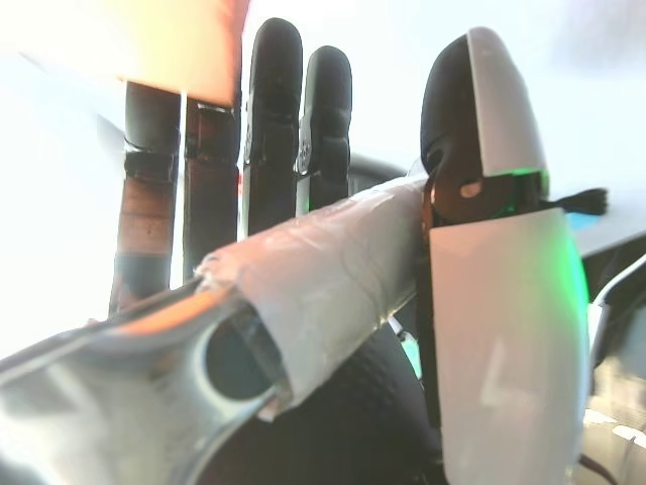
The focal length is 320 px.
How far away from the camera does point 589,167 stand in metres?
0.282

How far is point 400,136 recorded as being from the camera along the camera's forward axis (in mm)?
286
